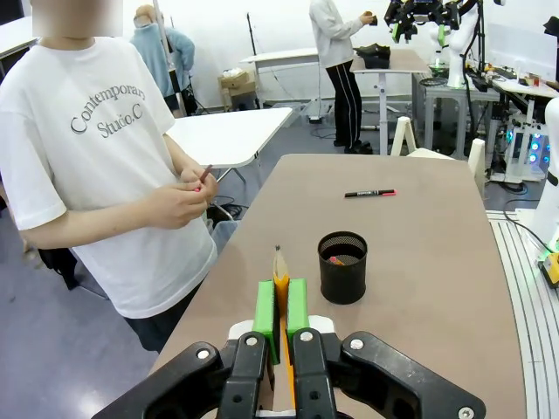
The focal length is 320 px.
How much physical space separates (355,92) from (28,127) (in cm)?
262.9

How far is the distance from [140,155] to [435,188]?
0.712 meters

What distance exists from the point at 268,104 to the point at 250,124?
3.116 meters

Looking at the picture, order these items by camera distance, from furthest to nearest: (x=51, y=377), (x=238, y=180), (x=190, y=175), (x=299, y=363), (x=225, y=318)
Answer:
(x=238, y=180)
(x=51, y=377)
(x=190, y=175)
(x=225, y=318)
(x=299, y=363)

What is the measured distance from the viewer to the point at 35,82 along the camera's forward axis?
357 mm

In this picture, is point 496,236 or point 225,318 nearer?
point 225,318

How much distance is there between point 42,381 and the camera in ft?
4.508

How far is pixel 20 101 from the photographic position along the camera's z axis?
344 millimetres

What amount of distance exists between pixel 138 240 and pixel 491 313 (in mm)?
675

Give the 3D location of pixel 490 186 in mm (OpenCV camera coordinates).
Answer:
(1691, -251, 2189)

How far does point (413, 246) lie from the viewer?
62.0cm

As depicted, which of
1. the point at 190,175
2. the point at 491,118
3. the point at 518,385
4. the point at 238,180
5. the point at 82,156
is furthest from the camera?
the point at 238,180

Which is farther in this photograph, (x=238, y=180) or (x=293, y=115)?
(x=293, y=115)

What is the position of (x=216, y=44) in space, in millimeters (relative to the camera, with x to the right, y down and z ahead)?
(-940, -2440, 3966)

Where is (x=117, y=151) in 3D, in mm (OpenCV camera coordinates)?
(-292, -116, 500)

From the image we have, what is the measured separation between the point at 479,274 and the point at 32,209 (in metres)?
0.793

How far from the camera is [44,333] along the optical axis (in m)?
1.684

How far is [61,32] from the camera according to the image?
1.197ft

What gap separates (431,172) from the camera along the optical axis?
83.8 centimetres

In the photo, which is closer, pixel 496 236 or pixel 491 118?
pixel 496 236

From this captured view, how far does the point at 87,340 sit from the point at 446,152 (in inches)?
119.59

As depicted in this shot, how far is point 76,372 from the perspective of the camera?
4.739 feet

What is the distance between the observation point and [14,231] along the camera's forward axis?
2.922 metres
